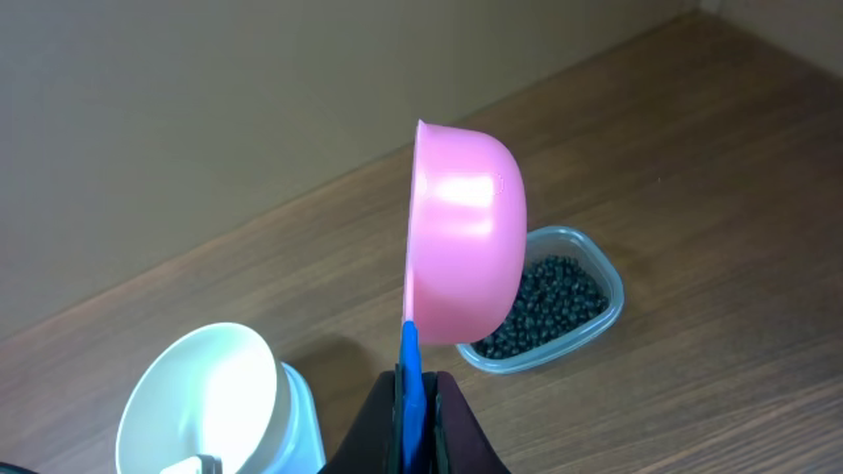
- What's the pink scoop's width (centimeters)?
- 3.1 cm
